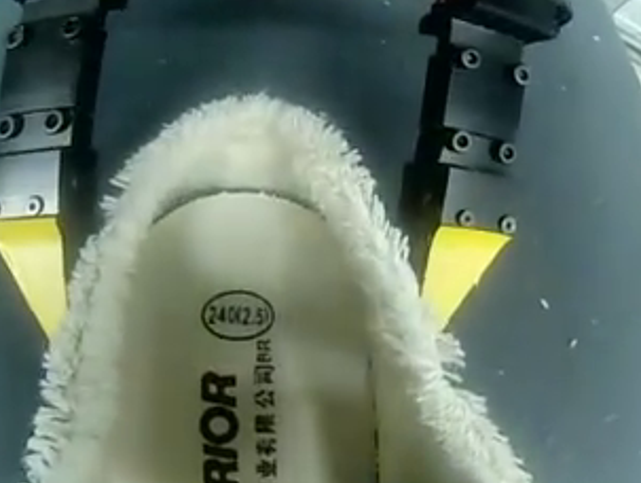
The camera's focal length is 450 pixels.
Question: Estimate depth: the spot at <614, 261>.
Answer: 0.199 metres.

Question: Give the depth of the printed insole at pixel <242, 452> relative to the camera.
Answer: 0.088 metres.

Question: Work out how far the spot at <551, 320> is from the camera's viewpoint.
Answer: 0.179 metres.

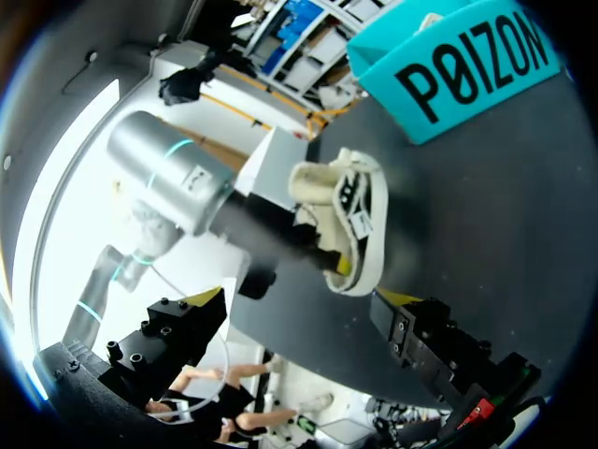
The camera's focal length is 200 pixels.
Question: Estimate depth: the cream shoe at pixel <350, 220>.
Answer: 0.257 metres.

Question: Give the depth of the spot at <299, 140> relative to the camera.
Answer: 0.677 metres.

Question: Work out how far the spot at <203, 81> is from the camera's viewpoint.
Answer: 1.484 metres.

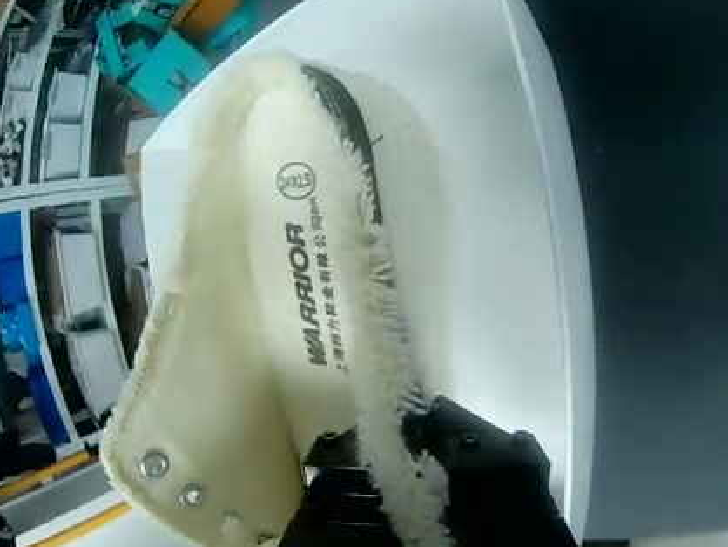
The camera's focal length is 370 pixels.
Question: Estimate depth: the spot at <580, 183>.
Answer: 0.208 metres.

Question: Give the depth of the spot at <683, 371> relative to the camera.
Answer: 0.169 metres.

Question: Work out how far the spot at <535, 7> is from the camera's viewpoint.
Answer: 0.210 metres.

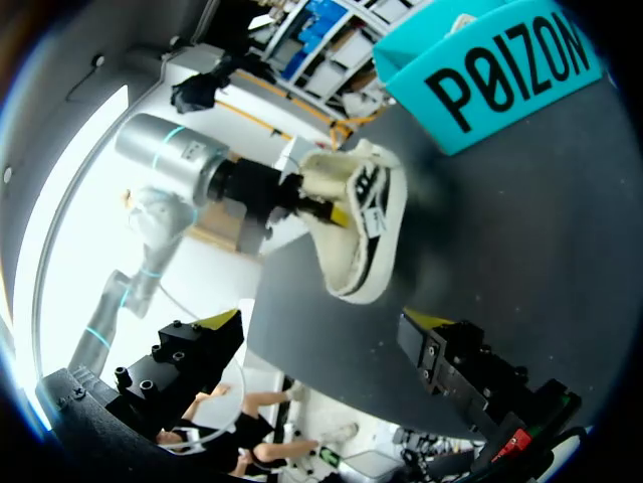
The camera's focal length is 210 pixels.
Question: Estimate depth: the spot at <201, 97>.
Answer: 1.111 metres.

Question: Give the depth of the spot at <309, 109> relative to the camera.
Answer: 1.920 metres.

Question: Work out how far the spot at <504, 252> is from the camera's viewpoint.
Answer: 0.166 metres.

